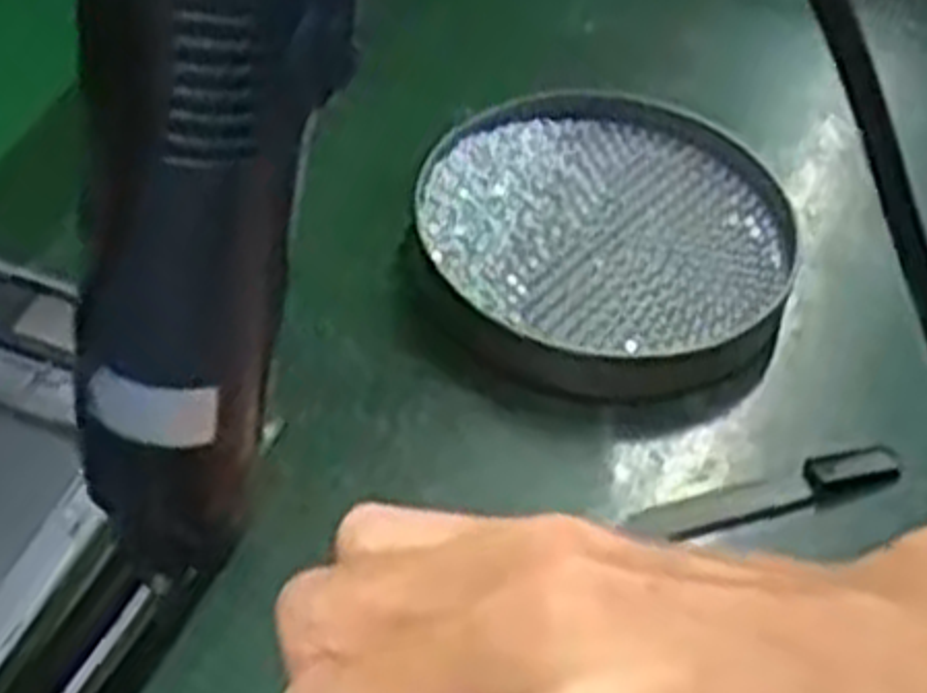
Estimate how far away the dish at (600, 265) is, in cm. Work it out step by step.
Edge pixels: (405, 246), (796, 246)
Real span ≈ 11.8 cm
Apparent span = 796 − 405 = 391 px
Focal length ≈ 1580 px
Distance from the camera = focal length × real span / apparent span = 1580 × 11.8 / 391 = 47.7 cm
